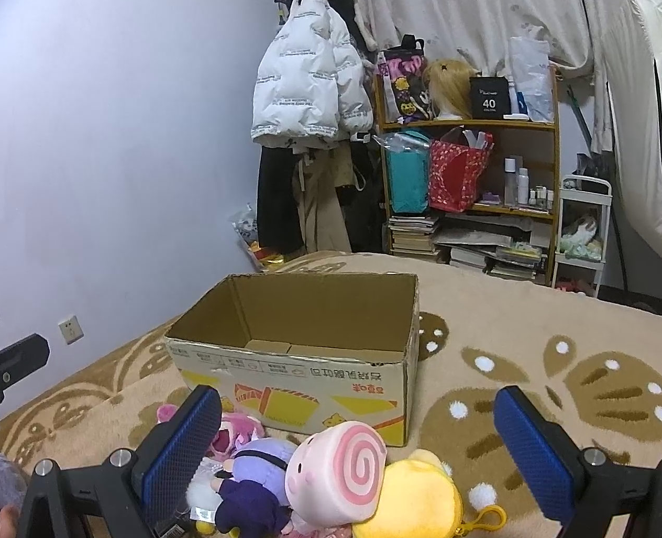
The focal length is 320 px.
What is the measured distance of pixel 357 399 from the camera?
0.806ft

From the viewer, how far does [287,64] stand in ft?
3.15

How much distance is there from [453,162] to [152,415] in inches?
42.66

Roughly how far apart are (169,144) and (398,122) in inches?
36.12

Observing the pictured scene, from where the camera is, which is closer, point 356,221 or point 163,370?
point 163,370

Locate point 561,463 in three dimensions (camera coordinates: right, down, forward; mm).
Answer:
(55, 46, 52)

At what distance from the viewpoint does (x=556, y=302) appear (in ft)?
1.46

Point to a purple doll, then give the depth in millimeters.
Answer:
[254, 496], 189 millimeters

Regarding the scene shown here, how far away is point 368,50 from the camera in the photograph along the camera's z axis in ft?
3.95

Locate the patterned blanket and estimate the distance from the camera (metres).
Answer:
(594, 344), 0.325 metres

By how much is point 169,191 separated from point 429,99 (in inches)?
43.30

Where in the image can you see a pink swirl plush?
[340,471]

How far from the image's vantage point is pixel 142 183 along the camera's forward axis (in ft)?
3.58

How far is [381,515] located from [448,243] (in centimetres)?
115.8

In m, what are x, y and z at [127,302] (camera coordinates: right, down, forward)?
(-0.827, 0.117, 1.113)

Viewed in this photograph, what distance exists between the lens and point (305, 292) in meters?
0.39

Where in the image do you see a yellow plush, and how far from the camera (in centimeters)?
[411,508], 17.4 centimeters

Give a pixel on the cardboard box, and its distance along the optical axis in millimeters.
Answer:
[306, 360], 240 millimeters

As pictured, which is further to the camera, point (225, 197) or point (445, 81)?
point (225, 197)

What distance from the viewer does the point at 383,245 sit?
4.555 feet

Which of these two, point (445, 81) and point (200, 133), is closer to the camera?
point (445, 81)

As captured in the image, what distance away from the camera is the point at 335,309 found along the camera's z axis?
385 mm
